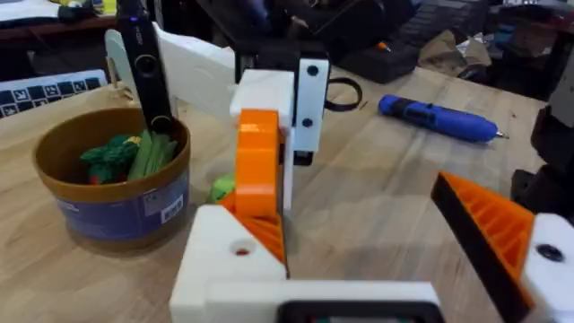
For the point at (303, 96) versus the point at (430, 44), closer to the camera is the point at (303, 96).
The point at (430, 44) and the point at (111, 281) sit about 165 centimetres from each other.
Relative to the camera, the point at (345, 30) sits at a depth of 27 centimetres.
